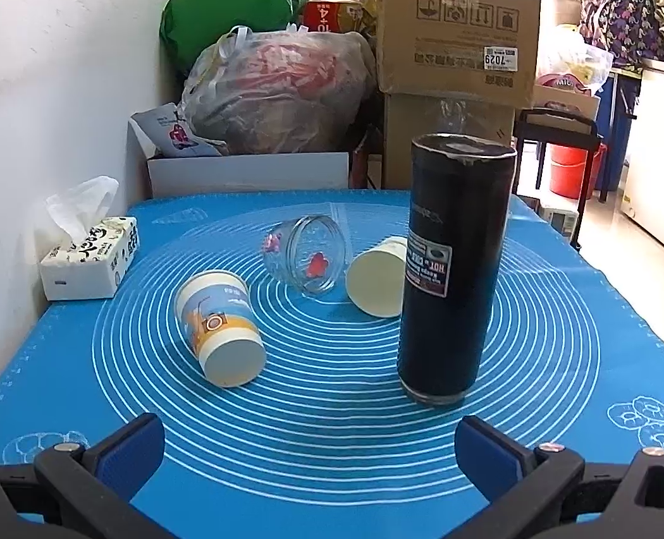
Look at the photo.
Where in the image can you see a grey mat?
The camera can't see the grey mat from here.

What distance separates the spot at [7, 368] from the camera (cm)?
The spot at [7, 368] sits about 38.0 centimeters away.

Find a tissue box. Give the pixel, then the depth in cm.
[89, 265], 47.6 centimeters

